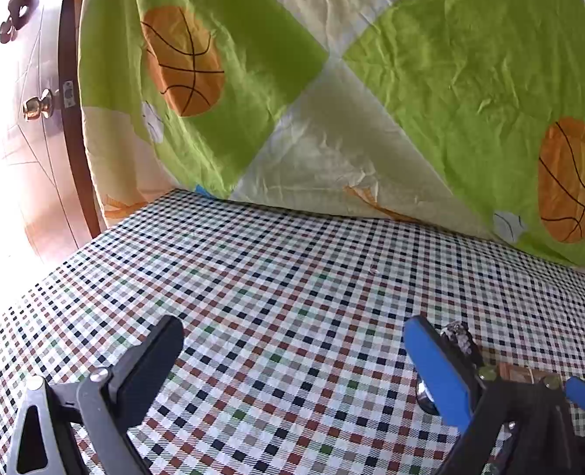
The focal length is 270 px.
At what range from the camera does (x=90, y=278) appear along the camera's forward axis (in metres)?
0.223

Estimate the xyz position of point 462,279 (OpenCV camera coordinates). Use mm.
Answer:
(182, 44, 242)

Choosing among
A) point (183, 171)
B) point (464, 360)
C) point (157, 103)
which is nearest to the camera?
point (464, 360)

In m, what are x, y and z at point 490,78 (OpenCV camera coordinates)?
(0.197, -0.160, 0.176)

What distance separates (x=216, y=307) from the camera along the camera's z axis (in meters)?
0.209

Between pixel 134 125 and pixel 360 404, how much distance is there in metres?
0.467

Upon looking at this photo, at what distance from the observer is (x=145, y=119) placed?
1.090ft

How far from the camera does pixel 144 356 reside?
0.244ft

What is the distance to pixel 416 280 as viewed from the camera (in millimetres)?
243

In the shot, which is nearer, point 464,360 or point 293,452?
point 464,360

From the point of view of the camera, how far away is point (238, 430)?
0.407 feet

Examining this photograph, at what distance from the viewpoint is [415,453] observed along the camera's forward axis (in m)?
0.107

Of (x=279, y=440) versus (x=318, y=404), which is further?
(x=318, y=404)

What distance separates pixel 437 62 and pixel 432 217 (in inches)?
7.53

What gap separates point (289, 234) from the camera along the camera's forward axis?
30.5cm

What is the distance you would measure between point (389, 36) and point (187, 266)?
0.307 meters

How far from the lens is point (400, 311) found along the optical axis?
209 millimetres

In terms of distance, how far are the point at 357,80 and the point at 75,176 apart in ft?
1.754

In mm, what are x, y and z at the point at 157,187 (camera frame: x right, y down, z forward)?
(-233, -88, 415)

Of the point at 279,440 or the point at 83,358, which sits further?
the point at 83,358

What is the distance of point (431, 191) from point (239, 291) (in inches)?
9.67

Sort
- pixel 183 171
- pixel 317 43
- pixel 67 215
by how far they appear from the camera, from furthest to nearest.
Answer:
pixel 67 215 > pixel 183 171 > pixel 317 43

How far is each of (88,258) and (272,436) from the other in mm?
280
